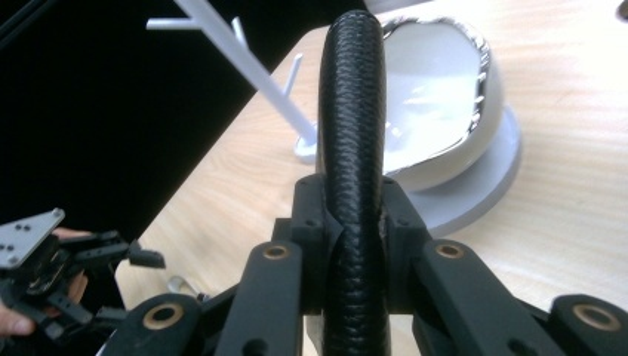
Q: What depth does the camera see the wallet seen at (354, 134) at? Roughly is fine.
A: 0.09 metres from the camera.
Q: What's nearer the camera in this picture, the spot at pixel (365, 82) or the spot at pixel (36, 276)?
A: It looks like the spot at pixel (365, 82) is nearer.
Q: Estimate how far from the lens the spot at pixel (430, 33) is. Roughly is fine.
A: Somewhere near 0.23 metres.
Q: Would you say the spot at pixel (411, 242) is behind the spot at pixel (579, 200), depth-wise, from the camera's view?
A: Nope
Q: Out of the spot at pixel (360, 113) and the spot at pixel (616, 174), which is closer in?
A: The spot at pixel (360, 113) is the nearer one.
